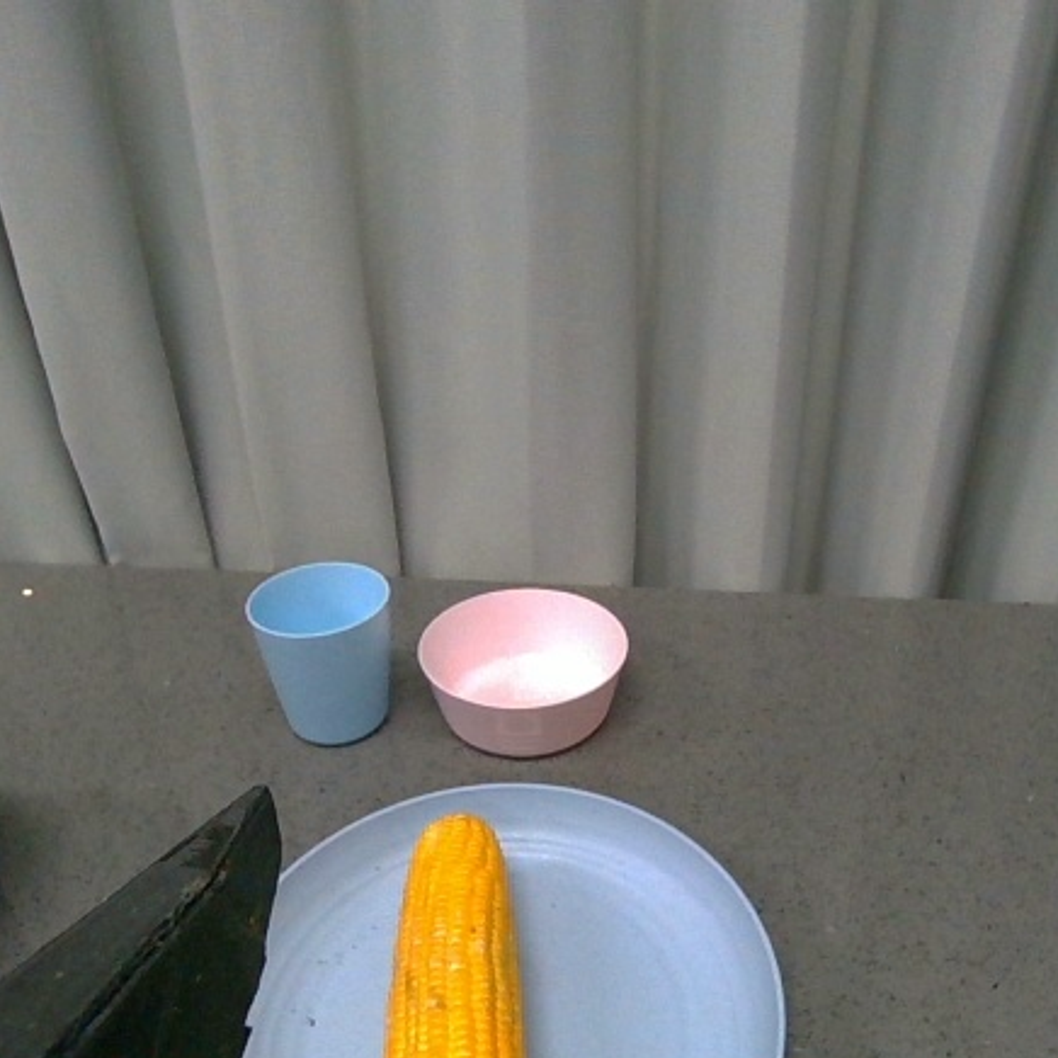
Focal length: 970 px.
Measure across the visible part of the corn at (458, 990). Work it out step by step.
True span ≈ 4.6 cm
Endpoints: (391, 990), (518, 990)
Span in the image = 518 - 391 = 127 px
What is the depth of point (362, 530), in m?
0.692
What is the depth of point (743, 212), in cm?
56.8
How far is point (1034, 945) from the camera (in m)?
0.422
